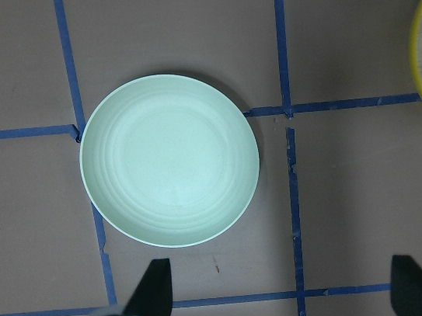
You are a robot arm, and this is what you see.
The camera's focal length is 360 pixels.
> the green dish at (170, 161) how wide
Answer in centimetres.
20.1 cm
